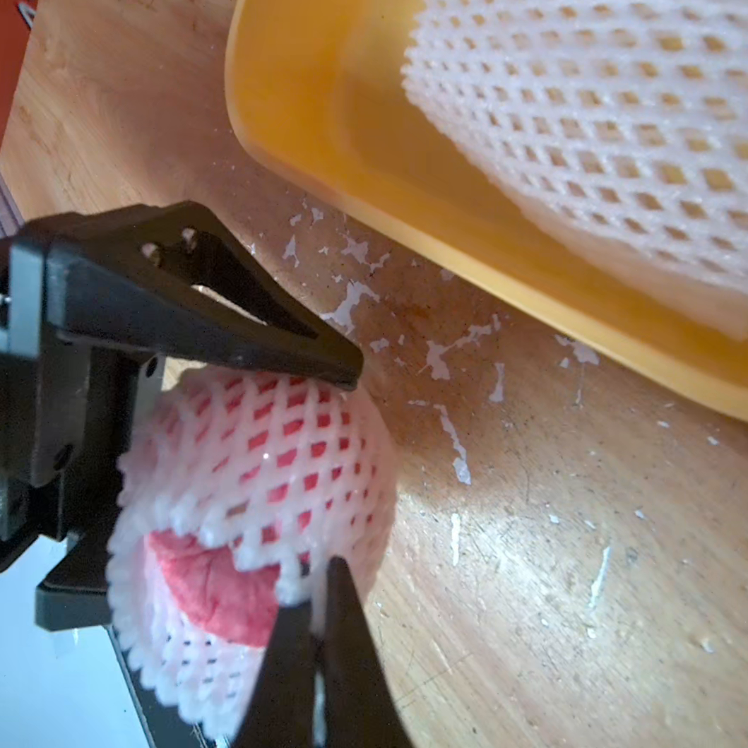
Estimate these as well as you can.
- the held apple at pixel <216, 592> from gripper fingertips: 0.027 m
